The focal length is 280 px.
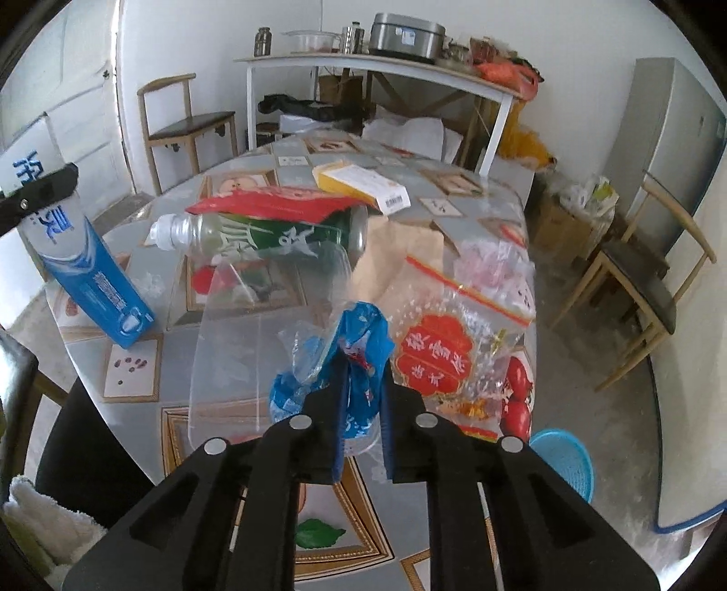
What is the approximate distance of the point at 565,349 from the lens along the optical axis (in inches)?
34.19

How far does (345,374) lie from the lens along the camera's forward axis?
0.11 m

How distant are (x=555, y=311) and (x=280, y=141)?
121.2 cm

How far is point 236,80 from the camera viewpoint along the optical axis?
1.32 meters

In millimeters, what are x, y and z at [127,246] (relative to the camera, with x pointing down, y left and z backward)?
(-73, 314, -275)

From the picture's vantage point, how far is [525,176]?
1394mm

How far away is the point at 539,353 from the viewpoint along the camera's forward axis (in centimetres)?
84.4

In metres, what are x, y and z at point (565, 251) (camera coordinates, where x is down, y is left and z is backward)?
(-0.273, -1.145, -1.233)

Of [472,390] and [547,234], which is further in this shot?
[547,234]

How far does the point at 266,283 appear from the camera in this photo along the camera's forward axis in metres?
0.26

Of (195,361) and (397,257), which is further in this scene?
(397,257)

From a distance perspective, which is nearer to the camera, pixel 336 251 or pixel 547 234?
pixel 336 251

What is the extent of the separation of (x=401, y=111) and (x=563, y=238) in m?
1.30

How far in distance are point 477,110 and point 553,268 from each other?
914 mm

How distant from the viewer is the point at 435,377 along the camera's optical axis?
0.671 feet

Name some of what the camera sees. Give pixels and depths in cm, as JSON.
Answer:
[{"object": "yellow carton", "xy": [360, 182], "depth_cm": 38.0}, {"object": "blue wrapper", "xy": [360, 363], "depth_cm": 11.4}, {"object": "green-labelled plastic bottle", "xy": [273, 231], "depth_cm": 23.6}, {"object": "blue basket", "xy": [566, 464], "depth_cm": 43.5}, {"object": "red-printed bag", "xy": [436, 358], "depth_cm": 21.3}]

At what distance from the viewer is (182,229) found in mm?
229

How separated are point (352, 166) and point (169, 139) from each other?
46.53 inches
